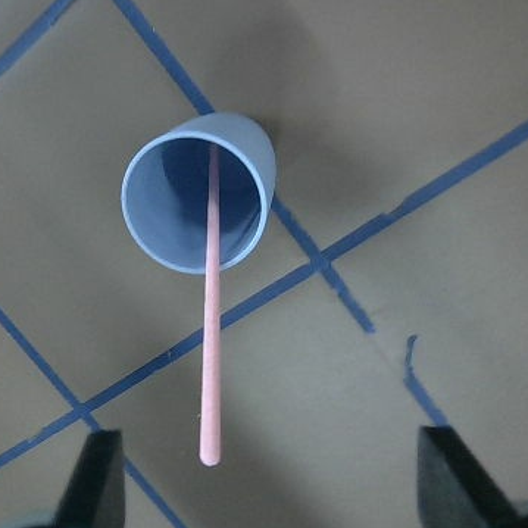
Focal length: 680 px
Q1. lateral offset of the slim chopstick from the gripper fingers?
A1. left by 17 mm

